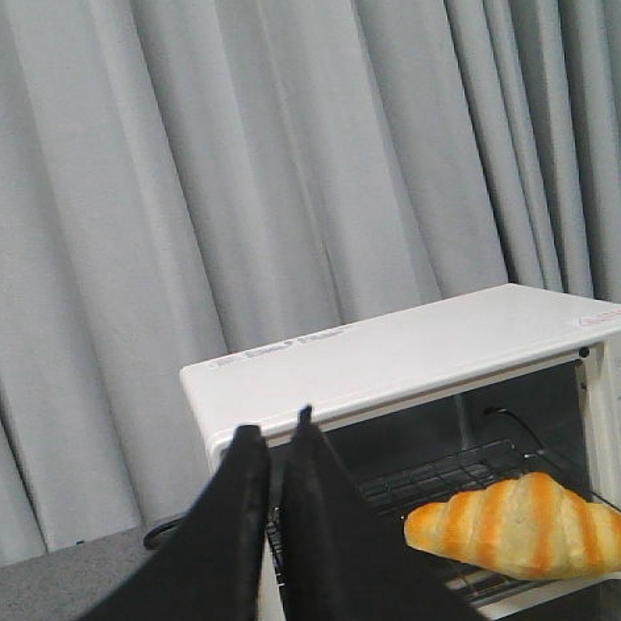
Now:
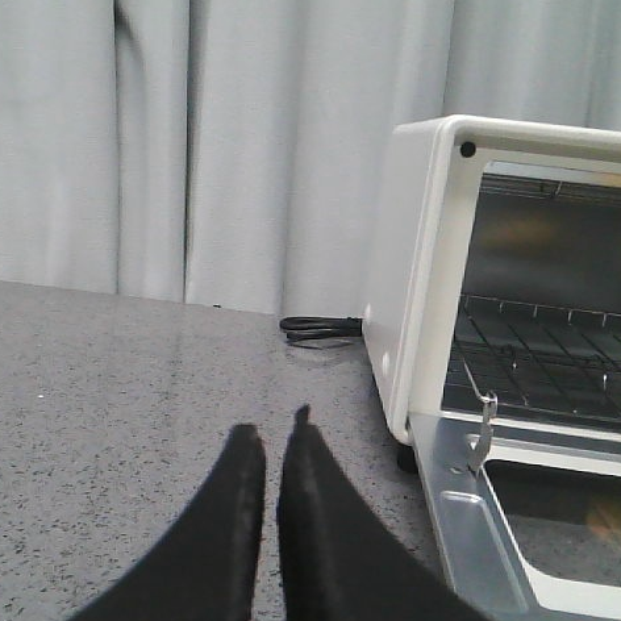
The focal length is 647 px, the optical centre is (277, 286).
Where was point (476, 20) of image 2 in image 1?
[216, 223]
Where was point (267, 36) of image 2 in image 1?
[42, 299]
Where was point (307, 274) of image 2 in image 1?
[152, 474]
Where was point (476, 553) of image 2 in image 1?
out of view
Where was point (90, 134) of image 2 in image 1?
out of view
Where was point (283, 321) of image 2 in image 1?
[145, 541]
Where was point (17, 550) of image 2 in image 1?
out of view
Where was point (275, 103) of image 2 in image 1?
[70, 350]
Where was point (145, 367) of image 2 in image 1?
out of view
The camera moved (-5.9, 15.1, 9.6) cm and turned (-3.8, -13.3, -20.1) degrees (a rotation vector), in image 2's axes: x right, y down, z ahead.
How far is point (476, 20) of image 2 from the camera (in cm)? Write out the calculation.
In image 1: (216, 223)
Lens distortion: small
With the camera's turn undone = (216, 223) rotated by (3.8, 13.3, 20.1) degrees = (398, 188)
Parallax in y = 188 - 20 = 168 px
Pixels from centre = 188 - 286 = -98 px
Depth = (focal length * move down - pixels from centre * move ahead) / parallax = (647 * 15.1 - (-98) * 9.6) / 168 = (9769.7 - (-940.8)) / 168 = 10710.5 / 168 = 63.8 cm
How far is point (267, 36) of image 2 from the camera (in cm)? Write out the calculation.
In image 1: (42, 299)
Lens distortion: small
With the camera's turn undone = (42, 299) rotated by (3.8, 13.3, 20.1) degrees = (214, 205)
Parallax in y = 205 - 36 = 169 px
Pixels from centre = 205 - 286 = -81 px
Depth = (focal length * move down - pixels from centre * move ahead) / parallax = (647 * 15.1 - (-81) * 9.6) / 169 = (9769.7 - (-777.6)) / 169 = 10547.3 / 169 = 62.4 cm
